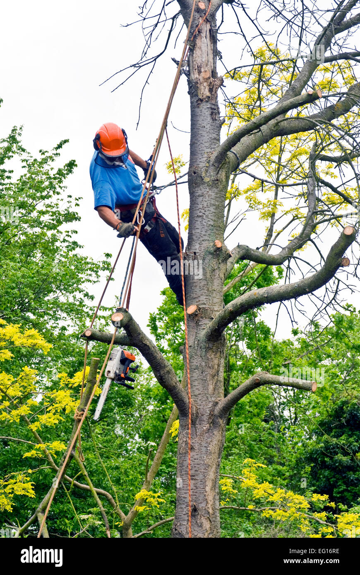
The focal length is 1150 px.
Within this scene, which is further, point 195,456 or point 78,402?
point 78,402

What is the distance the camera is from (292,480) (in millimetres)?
43625

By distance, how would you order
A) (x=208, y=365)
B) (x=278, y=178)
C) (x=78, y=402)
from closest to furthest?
1. (x=208, y=365)
2. (x=78, y=402)
3. (x=278, y=178)

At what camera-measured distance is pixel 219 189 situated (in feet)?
29.0

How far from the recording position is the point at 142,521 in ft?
99.7

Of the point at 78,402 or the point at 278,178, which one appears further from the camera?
the point at 278,178

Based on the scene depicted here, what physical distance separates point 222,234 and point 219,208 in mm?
233

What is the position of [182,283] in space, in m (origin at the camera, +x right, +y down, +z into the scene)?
(0.02, -0.03, 7.92)

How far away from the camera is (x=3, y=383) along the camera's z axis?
13.8m

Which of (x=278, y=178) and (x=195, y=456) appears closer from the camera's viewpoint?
(x=195, y=456)

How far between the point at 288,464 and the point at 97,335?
3722 cm

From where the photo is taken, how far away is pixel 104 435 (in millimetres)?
41625

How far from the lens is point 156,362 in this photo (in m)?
7.65

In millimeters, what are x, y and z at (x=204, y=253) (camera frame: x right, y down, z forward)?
(181, -248, 8453)

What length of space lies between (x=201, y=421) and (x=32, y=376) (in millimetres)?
6779

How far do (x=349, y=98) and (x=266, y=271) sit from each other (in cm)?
2066

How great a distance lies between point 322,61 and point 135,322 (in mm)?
3934

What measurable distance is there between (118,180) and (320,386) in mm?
21666

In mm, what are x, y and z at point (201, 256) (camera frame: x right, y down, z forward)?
(157, -227, 8461)

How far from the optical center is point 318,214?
1238 centimetres

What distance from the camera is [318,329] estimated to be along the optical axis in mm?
11953

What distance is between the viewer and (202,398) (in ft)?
25.2
